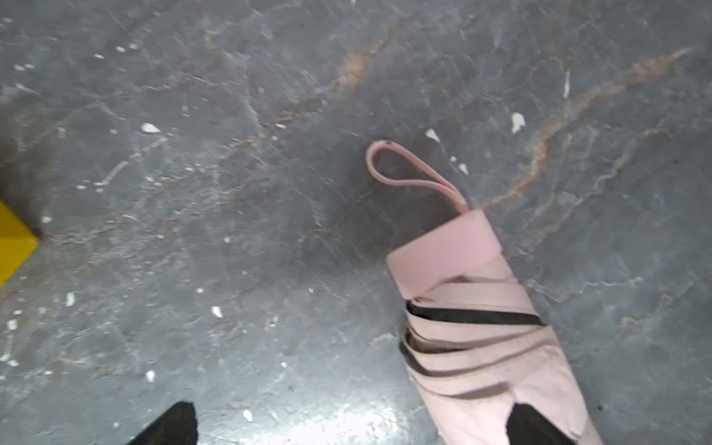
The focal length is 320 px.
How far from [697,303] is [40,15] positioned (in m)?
0.40

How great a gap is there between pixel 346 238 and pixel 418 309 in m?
0.06

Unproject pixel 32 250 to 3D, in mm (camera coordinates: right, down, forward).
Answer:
(-185, 15, 184)

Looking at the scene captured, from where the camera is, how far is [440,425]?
0.15m

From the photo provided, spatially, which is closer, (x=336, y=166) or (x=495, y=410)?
(x=495, y=410)

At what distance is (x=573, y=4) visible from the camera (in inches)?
7.30

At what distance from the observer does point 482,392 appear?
0.14m

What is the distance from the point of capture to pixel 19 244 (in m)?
0.17

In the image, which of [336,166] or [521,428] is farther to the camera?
[336,166]

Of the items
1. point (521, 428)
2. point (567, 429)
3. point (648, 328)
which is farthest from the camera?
point (648, 328)

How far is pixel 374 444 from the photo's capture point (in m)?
0.17

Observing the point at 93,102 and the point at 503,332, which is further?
the point at 93,102

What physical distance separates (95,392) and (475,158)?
0.812ft

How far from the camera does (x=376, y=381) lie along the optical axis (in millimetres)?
177

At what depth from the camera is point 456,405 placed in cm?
14.0

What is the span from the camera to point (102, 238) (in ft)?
0.60

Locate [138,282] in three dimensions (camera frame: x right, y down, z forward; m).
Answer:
(-0.124, 0.032, 0.183)

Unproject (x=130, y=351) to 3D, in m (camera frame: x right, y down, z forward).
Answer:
(-0.127, 0.068, 0.181)

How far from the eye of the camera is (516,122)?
0.599 feet

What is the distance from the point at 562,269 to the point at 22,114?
31.9cm

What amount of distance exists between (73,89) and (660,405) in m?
0.37

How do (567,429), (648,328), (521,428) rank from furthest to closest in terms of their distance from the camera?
1. (648,328)
2. (567,429)
3. (521,428)

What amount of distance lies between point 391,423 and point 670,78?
0.780 feet
